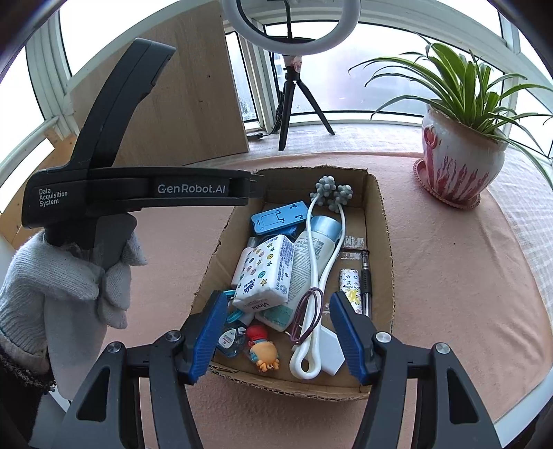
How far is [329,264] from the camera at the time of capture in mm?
216

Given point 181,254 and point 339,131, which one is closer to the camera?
point 181,254

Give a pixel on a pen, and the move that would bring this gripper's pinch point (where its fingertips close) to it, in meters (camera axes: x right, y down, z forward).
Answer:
[366,283], offset (0.092, 0.010, 0.077)

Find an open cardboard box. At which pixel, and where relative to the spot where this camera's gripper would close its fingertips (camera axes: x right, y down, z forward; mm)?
(381, 221), offset (111, -56, 80)

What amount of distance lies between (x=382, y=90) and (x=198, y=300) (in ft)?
2.168

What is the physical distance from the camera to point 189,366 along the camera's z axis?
0.063m

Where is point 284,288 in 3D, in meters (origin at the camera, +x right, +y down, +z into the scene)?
(0.006, 0.043, 0.182)

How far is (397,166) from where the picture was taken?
352 mm

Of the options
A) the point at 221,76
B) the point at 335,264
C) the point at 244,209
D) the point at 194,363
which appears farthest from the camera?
the point at 221,76

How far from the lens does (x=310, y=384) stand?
0.550ft

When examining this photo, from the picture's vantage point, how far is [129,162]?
1.606 feet

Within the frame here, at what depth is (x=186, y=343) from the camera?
0.233 ft

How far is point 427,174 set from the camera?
0.970ft

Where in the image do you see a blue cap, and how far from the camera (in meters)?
[320, 230], 0.239 meters

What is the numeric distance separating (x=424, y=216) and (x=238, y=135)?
0.413m

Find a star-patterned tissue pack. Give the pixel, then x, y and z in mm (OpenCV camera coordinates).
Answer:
(264, 273), at (-11, 30, 186)

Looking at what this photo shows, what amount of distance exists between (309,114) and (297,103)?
0.048m

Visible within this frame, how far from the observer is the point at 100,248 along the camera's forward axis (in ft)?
0.254

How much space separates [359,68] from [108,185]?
0.628 metres

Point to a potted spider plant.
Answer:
(460,162)

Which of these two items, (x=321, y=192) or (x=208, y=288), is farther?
(x=321, y=192)

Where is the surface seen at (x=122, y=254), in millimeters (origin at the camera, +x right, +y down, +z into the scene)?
(-84, 8, 93)

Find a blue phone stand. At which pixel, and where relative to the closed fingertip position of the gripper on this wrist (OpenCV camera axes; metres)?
(280, 216), offset (0.003, -0.067, 0.148)
